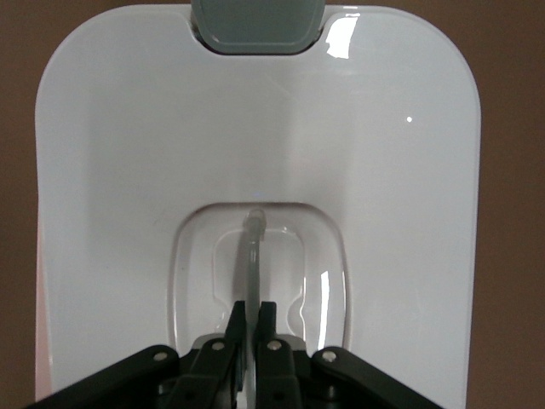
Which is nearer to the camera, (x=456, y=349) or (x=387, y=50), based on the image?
(x=387, y=50)

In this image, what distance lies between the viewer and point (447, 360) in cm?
18.8

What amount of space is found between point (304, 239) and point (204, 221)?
5.4cm

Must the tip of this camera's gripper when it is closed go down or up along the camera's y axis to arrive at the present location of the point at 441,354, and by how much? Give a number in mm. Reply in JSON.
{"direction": "down", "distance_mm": 22}

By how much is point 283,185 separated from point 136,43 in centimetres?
10.3

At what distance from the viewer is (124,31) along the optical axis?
0.537 feet

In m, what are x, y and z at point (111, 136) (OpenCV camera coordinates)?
(-0.084, -0.037, 0.170)

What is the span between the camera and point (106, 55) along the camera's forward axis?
0.17 m

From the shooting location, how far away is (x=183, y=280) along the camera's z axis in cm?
17.9

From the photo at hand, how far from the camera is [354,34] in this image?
0.16 metres

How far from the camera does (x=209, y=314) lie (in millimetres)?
181

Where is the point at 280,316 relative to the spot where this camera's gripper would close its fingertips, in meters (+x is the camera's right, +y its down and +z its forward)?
(0.013, -0.003, 0.016)

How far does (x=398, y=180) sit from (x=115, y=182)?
14.9cm

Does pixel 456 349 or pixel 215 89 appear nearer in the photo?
pixel 215 89

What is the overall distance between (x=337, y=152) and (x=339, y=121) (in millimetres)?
16

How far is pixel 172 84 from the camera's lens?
0.17 meters

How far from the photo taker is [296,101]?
0.17 meters

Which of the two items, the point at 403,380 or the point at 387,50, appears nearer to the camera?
the point at 387,50

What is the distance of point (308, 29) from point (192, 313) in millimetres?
158

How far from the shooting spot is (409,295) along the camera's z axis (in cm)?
18.1

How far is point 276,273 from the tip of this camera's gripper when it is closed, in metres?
0.03

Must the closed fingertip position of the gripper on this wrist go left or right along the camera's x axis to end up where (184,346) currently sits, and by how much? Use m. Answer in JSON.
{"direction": "left", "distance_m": 0.040}

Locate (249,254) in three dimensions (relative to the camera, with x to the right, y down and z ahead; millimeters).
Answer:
(-13, 23, 168)

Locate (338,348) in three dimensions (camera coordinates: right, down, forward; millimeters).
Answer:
(22, 49, 115)
